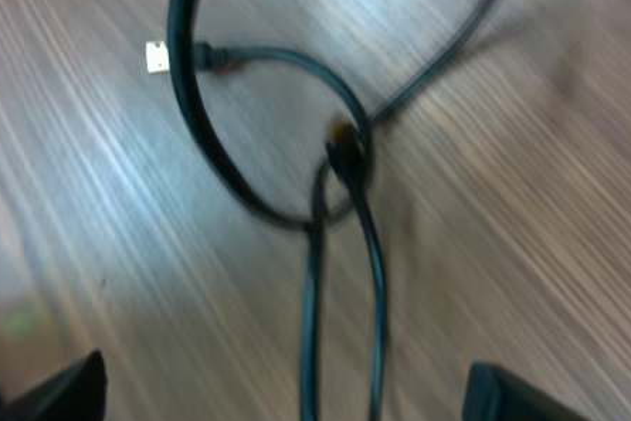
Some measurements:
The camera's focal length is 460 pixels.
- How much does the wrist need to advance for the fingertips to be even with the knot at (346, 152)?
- It's 13.2 cm.
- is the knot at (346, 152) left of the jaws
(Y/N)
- N
